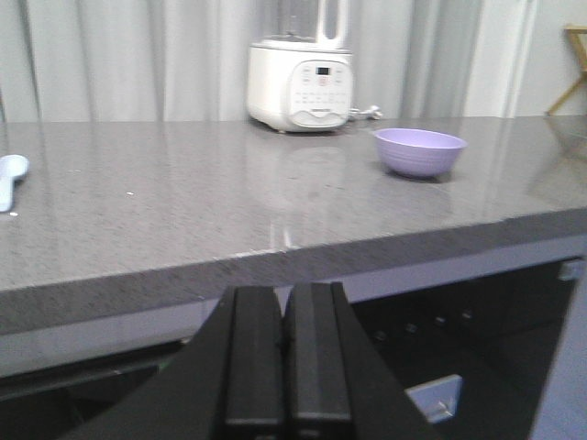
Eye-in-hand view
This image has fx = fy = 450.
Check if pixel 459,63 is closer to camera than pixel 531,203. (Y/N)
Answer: N
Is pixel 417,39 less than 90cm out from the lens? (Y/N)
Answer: N
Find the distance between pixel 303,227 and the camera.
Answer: 49.5cm
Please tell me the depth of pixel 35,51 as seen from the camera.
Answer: 84.8cm
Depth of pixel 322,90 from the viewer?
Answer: 90.3cm
